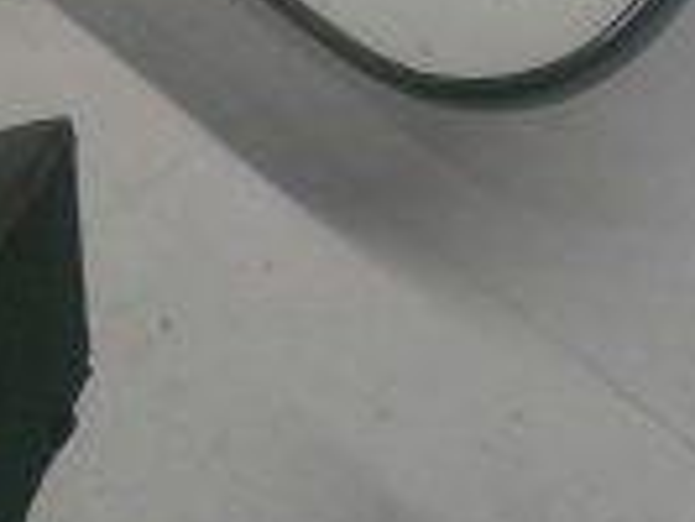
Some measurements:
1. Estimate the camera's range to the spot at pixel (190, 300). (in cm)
The distance from the camera to the spot at pixel (190, 300) comes out to 16.8 cm.
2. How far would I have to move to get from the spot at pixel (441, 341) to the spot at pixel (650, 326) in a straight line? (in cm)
The distance of the spot at pixel (441, 341) from the spot at pixel (650, 326) is about 3.2 cm.
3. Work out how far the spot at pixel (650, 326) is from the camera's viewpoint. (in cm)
From the viewpoint of this photo, the spot at pixel (650, 326) is 17.3 cm away.
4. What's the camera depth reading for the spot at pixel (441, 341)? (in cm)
From where the picture was taken, the spot at pixel (441, 341) is about 16.8 cm away.
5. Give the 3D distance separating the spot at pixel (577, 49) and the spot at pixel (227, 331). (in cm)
The actual distance between the spot at pixel (577, 49) and the spot at pixel (227, 331) is close to 6.3 cm.
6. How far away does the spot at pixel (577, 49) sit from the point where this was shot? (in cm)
In this image, the depth of the spot at pixel (577, 49) is roughly 14.8 cm.
